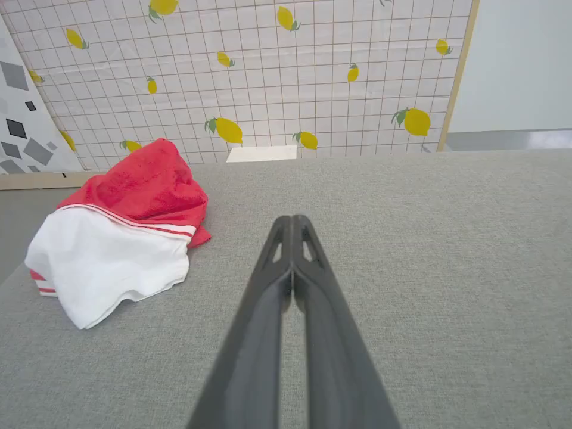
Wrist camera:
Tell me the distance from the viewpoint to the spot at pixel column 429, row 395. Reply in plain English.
Measured from the camera, the spot at pixel column 429, row 395 is 18.5 cm away.
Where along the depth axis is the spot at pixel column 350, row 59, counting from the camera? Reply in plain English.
The spot at pixel column 350, row 59 sits 78.9 cm from the camera.
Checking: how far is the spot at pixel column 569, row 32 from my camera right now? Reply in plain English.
From where the picture was taken, the spot at pixel column 569, row 32 is about 87.6 cm away.
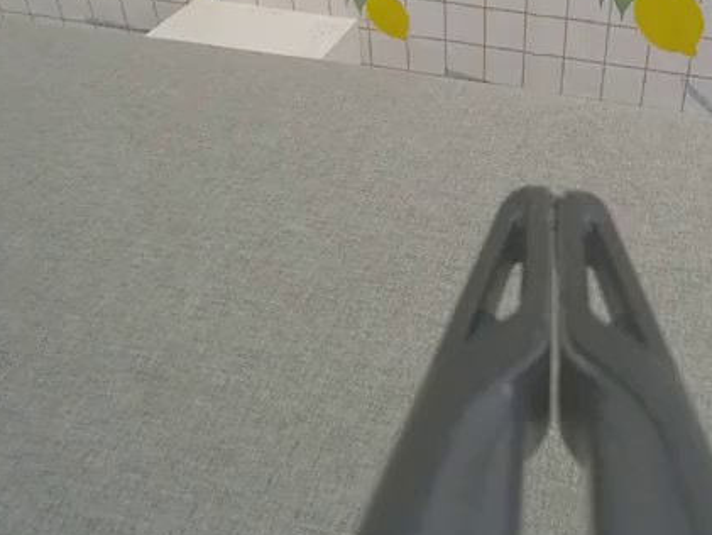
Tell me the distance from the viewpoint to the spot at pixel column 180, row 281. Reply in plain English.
Measured from the camera, the spot at pixel column 180, row 281 is 34.1 cm away.
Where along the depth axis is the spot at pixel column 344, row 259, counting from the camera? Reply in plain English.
The spot at pixel column 344, row 259 sits 34.3 cm from the camera.
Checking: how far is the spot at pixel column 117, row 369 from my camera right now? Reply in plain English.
From where the picture was taken, the spot at pixel column 117, row 369 is about 31.0 cm away.
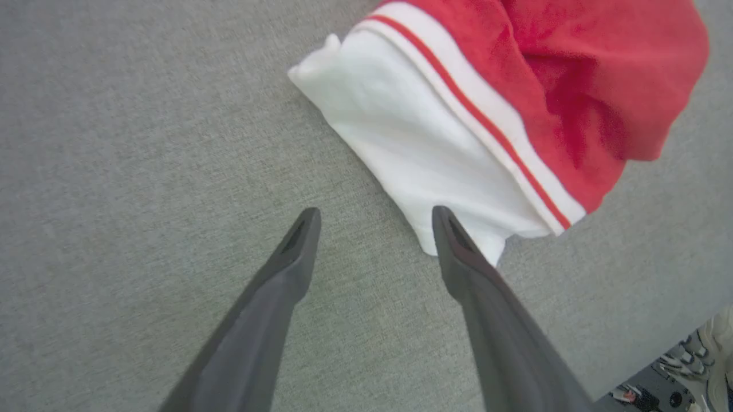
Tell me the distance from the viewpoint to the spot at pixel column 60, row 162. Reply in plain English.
Measured from the camera, the spot at pixel column 60, row 162 is 12.7 cm away.
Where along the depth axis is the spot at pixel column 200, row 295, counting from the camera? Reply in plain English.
The spot at pixel column 200, row 295 sits 13.1 cm from the camera.
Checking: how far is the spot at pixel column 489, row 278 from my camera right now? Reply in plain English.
From where the picture was taken, the spot at pixel column 489, row 278 is about 7.3 cm away.
